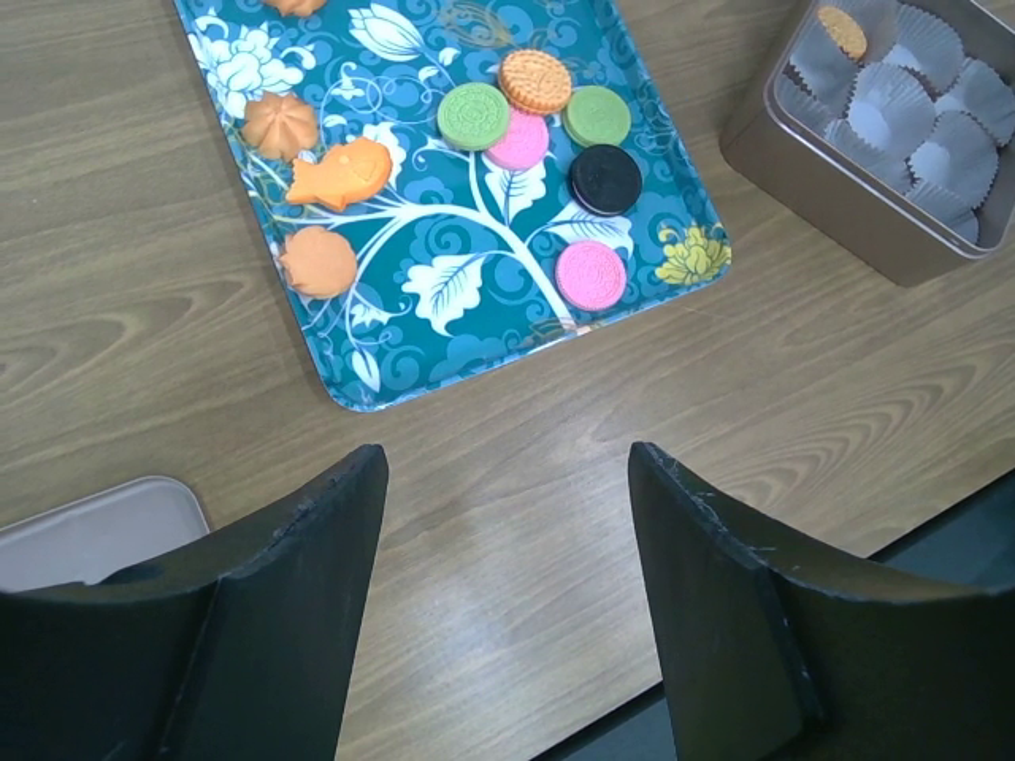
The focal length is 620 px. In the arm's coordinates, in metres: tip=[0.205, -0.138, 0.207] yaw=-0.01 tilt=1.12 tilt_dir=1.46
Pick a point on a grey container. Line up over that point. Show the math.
Grey container: at (766, 143)
Spot straight below the gripper: (436, 498)
Offset right in the picture ≈ 0.203 m
Offset up in the picture ≈ 0.224 m
Picture right, in the arm's axes = (cos(yaw), sin(yaw)) = (cos(-0.01), sin(-0.01)) = (1.000, -0.010)
Picture up, in the arm's axes = (-sin(yaw), cos(yaw)) = (0.010, 1.000)
Move = offset right × picture right + offset up × picture up = 0.203 × (1.000, -0.010) + 0.224 × (0.010, 1.000) = (0.205, 0.222) m
New position = tip + move = (0.205, -0.138) + (0.205, 0.222) = (0.410, 0.084) m
Distance to move = √(0.205² + 0.222²) = 0.302 m
Lined up before moving (within 0.02 m)? 0.302 ≥ 0.02, so no
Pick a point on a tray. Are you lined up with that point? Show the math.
Tray: at (452, 300)
Spot straight below the gripper: (436, 498)
Offset right in the picture ≈ 0.006 m
Offset up in the picture ≈ 0.112 m
Picture right, in the arm's axes = (cos(yaw), sin(yaw)) = (cos(-0.01), sin(-0.01)) = (1.000, -0.010)
Picture up, in the arm's axes = (-sin(yaw), cos(yaw)) = (0.010, 1.000)
Move = offset right × picture right + offset up × picture up = 0.006 × (1.000, -0.010) + 0.112 × (0.010, 1.000) = (0.007, 0.112) m
New position = tip + move = (0.205, -0.138) + (0.007, 0.112) = (0.212, -0.026) m
Distance to move = √(0.007² + 0.112²) = 0.112 m
Lined up (within 0.02 m)? 0.112 ≥ 0.02, so no
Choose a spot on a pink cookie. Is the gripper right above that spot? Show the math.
Pink cookie: at (590, 268)
Spot straight below the gripper: (436, 498)
Offset right in the picture ≈ 0.089 m
Offset up in the picture ≈ 0.137 m
Picture right, in the arm's axes = (cos(yaw), sin(yaw)) = (cos(-0.01), sin(-0.01)) = (1.000, -0.010)
Picture up, in the arm's axes = (-sin(yaw), cos(yaw)) = (0.010, 1.000)
Move = offset right × picture right + offset up × picture up = 0.089 × (1.000, -0.010) + 0.137 × (0.010, 1.000) = (0.090, 0.136) m
New position = tip + move = (0.205, -0.138) + (0.090, 0.136) = (0.295, -0.002) m
Distance to move = √(0.090² + 0.136²) = 0.163 m
Lined up (within 0.02 m)? 0.163 ≥ 0.02, so no
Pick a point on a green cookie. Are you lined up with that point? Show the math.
Green cookie: at (473, 114)
Spot straight below the gripper: (436, 498)
Offset right in the picture ≈ 0.014 m
Offset up in the picture ≈ 0.226 m
Picture right, in the arm's axes = (cos(yaw), sin(yaw)) = (cos(-0.01), sin(-0.01)) = (1.000, -0.010)
Picture up, in the arm's axes = (-sin(yaw), cos(yaw)) = (0.010, 1.000)
Move = offset right × picture right + offset up × picture up = 0.014 × (1.000, -0.010) + 0.226 × (0.010, 1.000) = (0.016, 0.226) m
New position = tip + move = (0.205, -0.138) + (0.016, 0.226) = (0.221, 0.088) m
Distance to move = √(0.016² + 0.226²) = 0.227 m
Lined up (within 0.02 m)? 0.227 ≥ 0.02, so no
